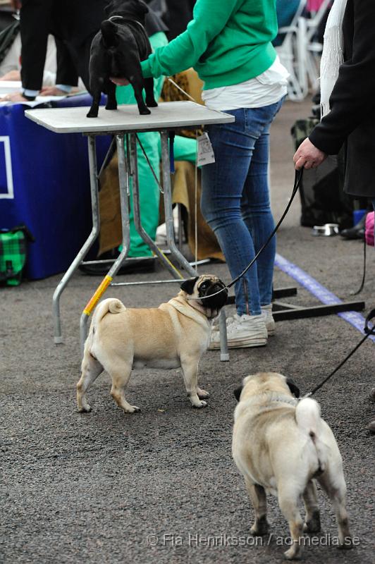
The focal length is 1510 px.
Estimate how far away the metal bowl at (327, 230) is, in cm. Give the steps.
Edges: (312, 230), (338, 230)
Real span ≈ 21.0 cm
Apparent span = 338 - 312 = 26 px
Distance = focal length * real span / apparent span = 1510 * 21.0 / 26 = 1219.6 cm
